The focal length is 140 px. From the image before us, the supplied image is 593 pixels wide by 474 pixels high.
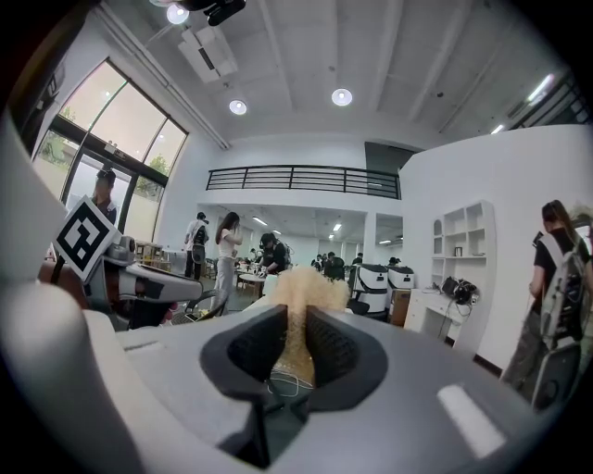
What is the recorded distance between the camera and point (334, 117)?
147.14 inches

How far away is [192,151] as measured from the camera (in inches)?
140.34

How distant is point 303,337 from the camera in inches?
3.98

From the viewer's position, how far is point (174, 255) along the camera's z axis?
3.130 metres

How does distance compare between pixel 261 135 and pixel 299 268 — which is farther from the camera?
pixel 261 135

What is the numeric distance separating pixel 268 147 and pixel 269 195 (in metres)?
2.054

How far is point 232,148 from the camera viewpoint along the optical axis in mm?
4629

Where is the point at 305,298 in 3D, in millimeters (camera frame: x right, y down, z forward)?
(7, 51, 110)

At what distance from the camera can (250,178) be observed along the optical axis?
417.5 centimetres

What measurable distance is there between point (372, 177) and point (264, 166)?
3.384 m

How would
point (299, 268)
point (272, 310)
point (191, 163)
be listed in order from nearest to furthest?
point (272, 310)
point (299, 268)
point (191, 163)

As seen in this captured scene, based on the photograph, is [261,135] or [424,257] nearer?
[424,257]

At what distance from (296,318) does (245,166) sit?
17.256 ft

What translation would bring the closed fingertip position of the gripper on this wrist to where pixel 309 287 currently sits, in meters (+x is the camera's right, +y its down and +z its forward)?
(0.018, -0.010, 0.008)

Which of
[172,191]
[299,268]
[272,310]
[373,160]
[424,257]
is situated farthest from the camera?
[373,160]

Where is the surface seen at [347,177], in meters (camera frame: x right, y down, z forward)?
(1.501, -1.760, 3.796)

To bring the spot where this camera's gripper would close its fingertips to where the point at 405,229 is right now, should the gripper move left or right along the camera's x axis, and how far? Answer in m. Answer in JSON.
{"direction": "right", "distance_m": 2.751}

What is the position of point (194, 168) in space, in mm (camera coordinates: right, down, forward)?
(-3464, -2295, 3805)

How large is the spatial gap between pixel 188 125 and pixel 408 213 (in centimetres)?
701.0

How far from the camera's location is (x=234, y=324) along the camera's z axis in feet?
0.223

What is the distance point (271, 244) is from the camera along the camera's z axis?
2.345 meters

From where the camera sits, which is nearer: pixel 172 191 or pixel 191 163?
pixel 172 191

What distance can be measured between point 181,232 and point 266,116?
4.870m

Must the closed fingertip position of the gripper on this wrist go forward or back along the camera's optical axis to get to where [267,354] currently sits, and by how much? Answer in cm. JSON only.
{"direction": "back", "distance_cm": 2.5}

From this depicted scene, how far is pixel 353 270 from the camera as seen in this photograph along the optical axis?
2673 millimetres

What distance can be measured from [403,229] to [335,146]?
128.71 inches

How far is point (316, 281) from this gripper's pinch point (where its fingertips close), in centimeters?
3.0
